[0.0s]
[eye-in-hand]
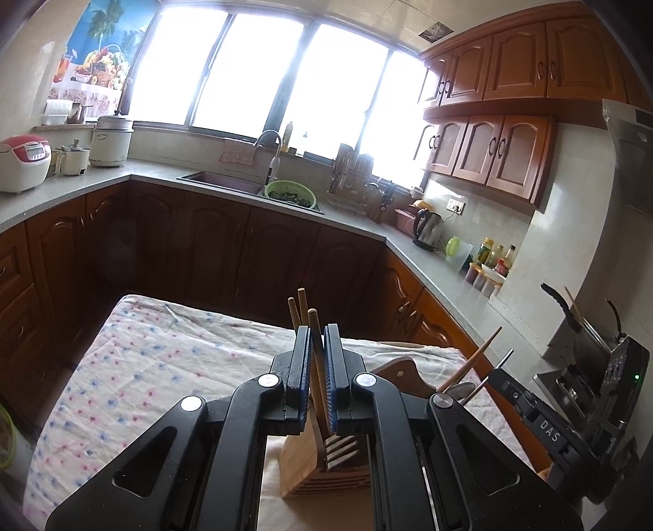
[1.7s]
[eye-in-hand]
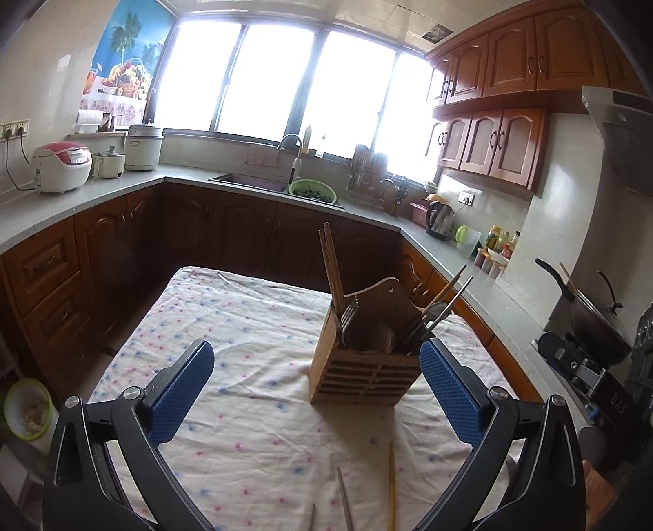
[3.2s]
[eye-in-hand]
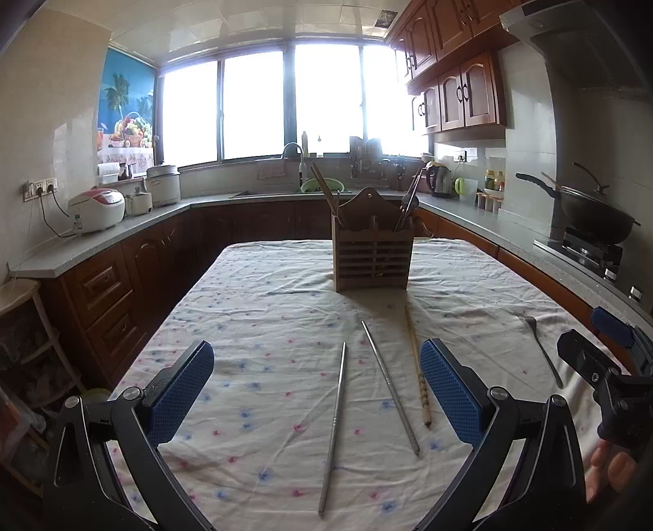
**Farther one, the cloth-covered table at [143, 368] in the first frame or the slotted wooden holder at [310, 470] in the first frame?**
cloth-covered table

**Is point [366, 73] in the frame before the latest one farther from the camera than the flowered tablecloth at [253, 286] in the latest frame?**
yep

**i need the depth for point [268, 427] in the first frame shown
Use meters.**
0.067

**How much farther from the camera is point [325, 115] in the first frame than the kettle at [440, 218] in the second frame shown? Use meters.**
0.220

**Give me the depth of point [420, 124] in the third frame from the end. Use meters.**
1.600

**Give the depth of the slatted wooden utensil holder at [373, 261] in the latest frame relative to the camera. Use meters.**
0.452

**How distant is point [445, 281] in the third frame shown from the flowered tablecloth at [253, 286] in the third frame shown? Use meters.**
0.404

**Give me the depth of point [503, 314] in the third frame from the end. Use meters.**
0.794

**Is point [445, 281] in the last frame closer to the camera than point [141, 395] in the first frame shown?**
nope

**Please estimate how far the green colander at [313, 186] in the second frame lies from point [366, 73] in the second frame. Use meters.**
1.169

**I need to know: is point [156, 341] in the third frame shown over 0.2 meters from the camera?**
yep

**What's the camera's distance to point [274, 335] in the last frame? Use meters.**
0.348

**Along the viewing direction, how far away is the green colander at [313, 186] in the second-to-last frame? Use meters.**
1.656

